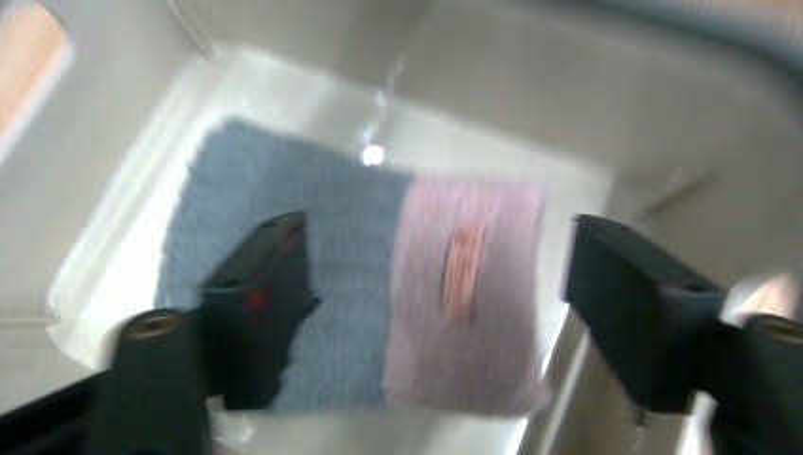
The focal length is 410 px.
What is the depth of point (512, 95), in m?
0.17
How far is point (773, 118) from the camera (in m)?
0.11
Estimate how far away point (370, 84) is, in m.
0.20
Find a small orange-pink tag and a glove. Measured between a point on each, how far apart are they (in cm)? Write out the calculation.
Small orange-pink tag: at (464, 272), depth ≈ 13.3 cm
Glove: at (379, 285), depth ≈ 15.0 cm
Gap in the image plane ≈ 2.9 cm
Depth gap = 15.0 − 13.3 = 1.7 cm
Straight-line distance = √(gap in the image plane² + depth gap²) = √(2.9² + 1.7²) = 3.4 cm
